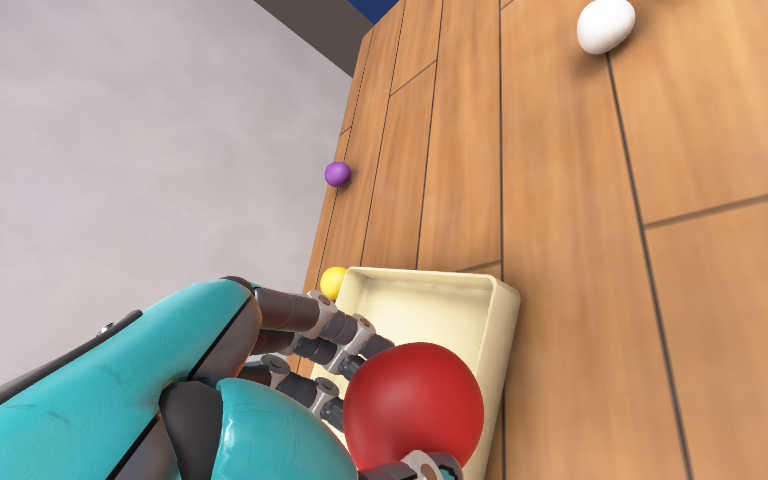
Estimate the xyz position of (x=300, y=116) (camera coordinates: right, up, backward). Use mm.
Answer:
(-507, 750, -2283)

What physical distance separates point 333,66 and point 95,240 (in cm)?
182.2

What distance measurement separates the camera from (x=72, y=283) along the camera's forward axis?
1371mm

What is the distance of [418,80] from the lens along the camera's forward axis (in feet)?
1.785

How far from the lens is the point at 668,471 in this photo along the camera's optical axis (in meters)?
0.185

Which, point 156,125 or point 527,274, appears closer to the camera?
point 527,274

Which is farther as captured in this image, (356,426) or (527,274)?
(527,274)

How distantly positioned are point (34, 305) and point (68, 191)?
17.07 inches

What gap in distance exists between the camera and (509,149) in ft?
1.156

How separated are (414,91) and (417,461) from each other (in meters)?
0.530

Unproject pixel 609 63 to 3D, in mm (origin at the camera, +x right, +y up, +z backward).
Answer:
(183, 143, -305)

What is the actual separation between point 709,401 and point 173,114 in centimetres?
207.4

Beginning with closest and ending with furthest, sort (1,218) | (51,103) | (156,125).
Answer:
(1,218), (51,103), (156,125)

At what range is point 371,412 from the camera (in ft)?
0.310

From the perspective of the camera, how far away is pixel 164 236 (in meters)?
1.613

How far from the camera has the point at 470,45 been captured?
0.475 m

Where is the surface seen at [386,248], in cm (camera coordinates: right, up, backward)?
(0.3, -1.0, -44.0)

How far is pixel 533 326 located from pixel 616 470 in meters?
0.092

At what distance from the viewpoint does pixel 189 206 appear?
5.624 ft

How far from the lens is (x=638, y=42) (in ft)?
0.959

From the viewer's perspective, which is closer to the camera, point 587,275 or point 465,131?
point 587,275

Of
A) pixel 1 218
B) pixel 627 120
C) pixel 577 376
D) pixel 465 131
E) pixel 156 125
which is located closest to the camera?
pixel 577 376

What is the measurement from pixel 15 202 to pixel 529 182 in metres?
1.742
